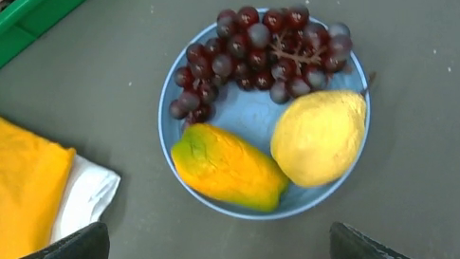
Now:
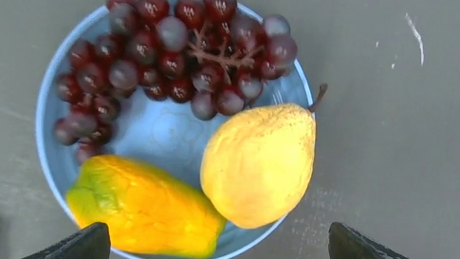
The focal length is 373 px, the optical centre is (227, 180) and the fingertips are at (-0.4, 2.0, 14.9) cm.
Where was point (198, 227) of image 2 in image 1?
[267, 185]
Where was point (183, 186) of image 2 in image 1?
[257, 151]
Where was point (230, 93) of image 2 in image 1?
[300, 81]
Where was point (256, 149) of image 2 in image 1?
[313, 119]
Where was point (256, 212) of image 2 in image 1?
[312, 174]
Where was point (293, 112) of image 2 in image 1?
[346, 93]
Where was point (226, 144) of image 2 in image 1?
[290, 115]
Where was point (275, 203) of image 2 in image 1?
[327, 166]
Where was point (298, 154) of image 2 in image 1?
[346, 123]
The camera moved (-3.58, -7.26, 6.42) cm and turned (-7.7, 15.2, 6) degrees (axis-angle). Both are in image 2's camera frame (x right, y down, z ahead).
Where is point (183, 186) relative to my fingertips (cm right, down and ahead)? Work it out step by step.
Match in image 1: (257, 151)
Lens distortion: small
With the camera's turn undone = (257, 151) rotated by (7.7, -15.2, -6) degrees = (151, 101)
Disparity in y = 101 - 186 = -85 px
Pixels from centre = 101 - 180 = -79 px
Depth = (focal length × move down - pixels from centre × move ahead) / disparity = (373 × (-7.26) - (-79) × 6.42) / (-85) = (-2707.98 - (-507.18)) / (-85) = -2200.8 / (-85) = 25.9 cm
Right of the camera = (x - centre x) × depth / focal length = (183 - 227) × 25.9 / 373 = -3.1 cm
Down from the camera = (y - centre y) × depth / focal length = (186 - 180) × 25.9 / 373 = 0.4 cm
From the fingertips = (right, down, depth) - fingertips = (-3.1, 0.4, 25.9) - (-0.4, 2.0, 14.9) = (-2.7, -1.6, 11.0) cm
Would closing now pinch that exact spot? no
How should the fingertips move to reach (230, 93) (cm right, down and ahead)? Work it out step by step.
Match in image 1: (300, 81)
Lens distortion: small
With the camera's turn undone = (300, 81) rotated by (7.7, -15.2, -6) degrees = (187, 24)
Disparity in y = 24 - 93 = -69 px
Pixels from centre = 24 - 180 = -156 px
Depth = (focal length × move down - pixels from centre × move ahead) / disparity = (373 × (-7.26) - (-156) × 6.42) / (-69) = (-2707.98 - (-1001.52)) / (-69) = -1706.46 / (-69) = 24.7 cm
Right of the camera = (x - centre x) × depth / focal length = (230 - 227) × 24.7 / 373 = 0.2 cm
Down from the camera = (y - centre y) × depth / focal length = (93 - 180) × 24.7 / 373 = -5.8 cm
From the fingertips = (right, down, depth) - fingertips = (0.2, -5.8, 24.7) - (-0.4, 2.0, 14.9) = (0.6, -7.8, 9.8) cm
Would closing now pinch that exact spot? no
